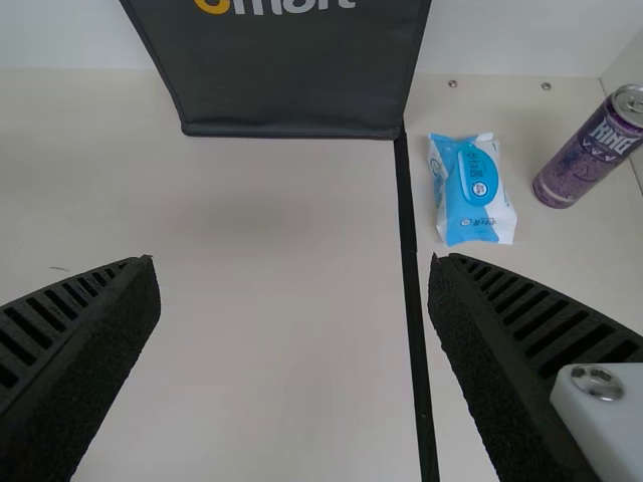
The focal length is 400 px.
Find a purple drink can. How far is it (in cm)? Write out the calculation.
Location: (588, 155)
Endpoints: (577, 130), (617, 167)
Size in pixels = √((617 − 577)² + (167 − 130)²) = 54 px
Actual size ≈ 5.6 cm
Distance from the camera = focal length × actual size ÷ size in pixels = 400 × 5.6 ÷ 54 = 41.5 cm
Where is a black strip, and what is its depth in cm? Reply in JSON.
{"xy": [410, 251], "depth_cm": 46.9}
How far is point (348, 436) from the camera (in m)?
0.386
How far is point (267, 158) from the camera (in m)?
0.520
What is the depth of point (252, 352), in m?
0.418
